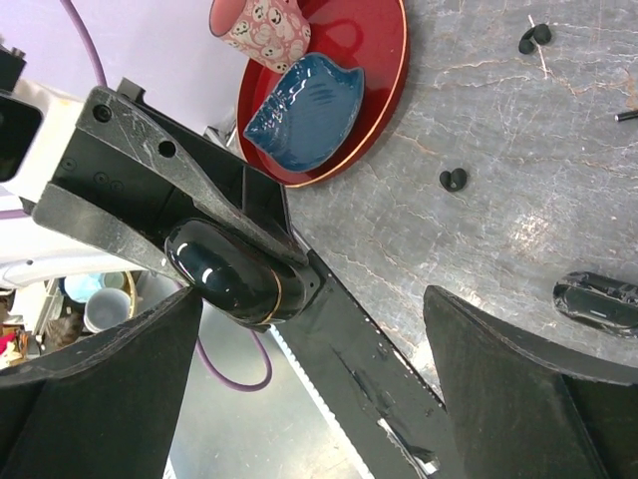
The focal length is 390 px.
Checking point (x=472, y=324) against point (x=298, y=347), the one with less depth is point (x=472, y=324).
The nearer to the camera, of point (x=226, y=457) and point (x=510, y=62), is point (x=510, y=62).
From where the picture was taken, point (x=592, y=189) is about 31.5 cm away.
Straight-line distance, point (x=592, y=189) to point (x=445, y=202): 12.6 cm.
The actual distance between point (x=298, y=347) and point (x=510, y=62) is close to 39.5 cm.
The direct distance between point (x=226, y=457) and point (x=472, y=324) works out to 57.9 cm.
